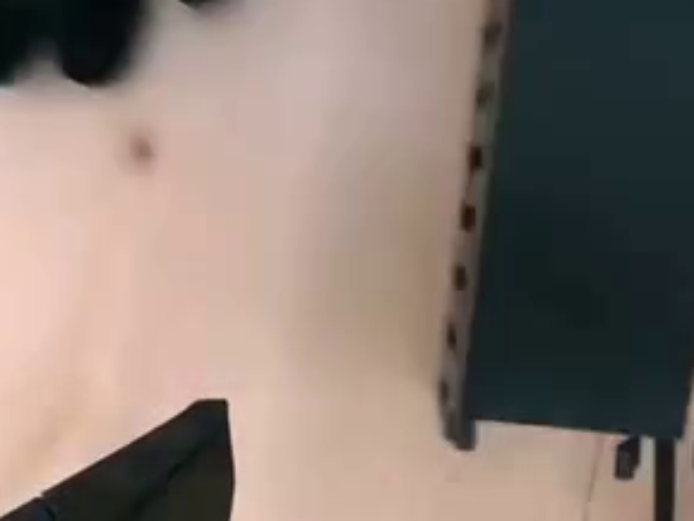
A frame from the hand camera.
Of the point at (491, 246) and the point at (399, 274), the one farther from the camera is the point at (399, 274).
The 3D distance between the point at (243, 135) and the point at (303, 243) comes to 32 millimeters.
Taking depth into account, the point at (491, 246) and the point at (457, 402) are 36 millimeters apart.
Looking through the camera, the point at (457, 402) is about 167 millimeters away.
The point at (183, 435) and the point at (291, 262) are 116 millimeters apart.
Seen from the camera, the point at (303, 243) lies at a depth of 206 millimeters.
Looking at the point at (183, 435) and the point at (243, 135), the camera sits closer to the point at (183, 435).
